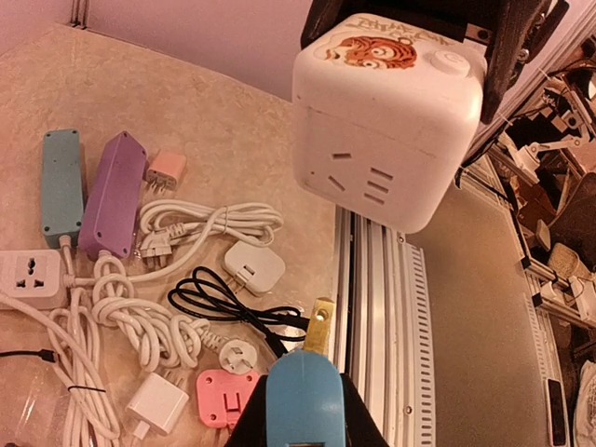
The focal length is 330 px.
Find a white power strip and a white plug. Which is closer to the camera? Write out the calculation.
White power strip: pixel (32, 274), depth ≈ 23.6 cm
White plug: pixel (255, 267), depth ≈ 37.1 cm
Depths: 23.6 < 37.1
Answer: white power strip
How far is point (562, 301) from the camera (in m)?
0.680
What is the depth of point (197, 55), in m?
0.604
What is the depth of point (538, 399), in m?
0.460
